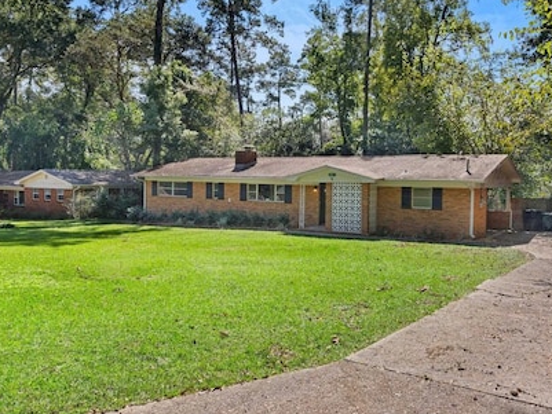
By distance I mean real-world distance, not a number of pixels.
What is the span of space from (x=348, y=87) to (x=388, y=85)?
5.04 meters

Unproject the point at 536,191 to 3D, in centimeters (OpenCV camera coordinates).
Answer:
(1510, -88, 2725)

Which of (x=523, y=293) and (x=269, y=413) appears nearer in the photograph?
(x=269, y=413)

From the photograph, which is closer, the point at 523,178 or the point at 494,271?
the point at 494,271

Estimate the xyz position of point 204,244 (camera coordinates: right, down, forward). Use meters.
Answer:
(-2.35, 1.23, 16.37)

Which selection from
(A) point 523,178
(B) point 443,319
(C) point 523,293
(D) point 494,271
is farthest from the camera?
(A) point 523,178

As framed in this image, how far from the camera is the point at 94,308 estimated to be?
783 cm

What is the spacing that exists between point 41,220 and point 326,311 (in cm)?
2573

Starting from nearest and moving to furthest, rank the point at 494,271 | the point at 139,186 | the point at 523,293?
the point at 523,293, the point at 494,271, the point at 139,186

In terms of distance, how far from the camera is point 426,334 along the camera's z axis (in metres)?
6.29

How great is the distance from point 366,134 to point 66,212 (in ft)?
62.1

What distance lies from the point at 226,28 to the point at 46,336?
118 feet

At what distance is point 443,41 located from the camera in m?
31.0

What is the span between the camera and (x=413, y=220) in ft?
62.2

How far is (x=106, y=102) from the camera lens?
43.7 meters

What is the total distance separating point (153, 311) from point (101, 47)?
33.0m

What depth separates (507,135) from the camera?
25.3m

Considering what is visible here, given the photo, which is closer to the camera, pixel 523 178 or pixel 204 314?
pixel 204 314

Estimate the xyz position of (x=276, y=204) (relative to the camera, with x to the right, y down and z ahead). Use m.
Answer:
(0.03, -0.14, 22.64)

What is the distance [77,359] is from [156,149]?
85.2 feet

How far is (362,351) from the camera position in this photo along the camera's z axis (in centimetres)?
574

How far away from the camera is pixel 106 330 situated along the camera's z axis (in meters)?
6.60

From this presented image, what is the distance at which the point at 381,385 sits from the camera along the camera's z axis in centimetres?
475
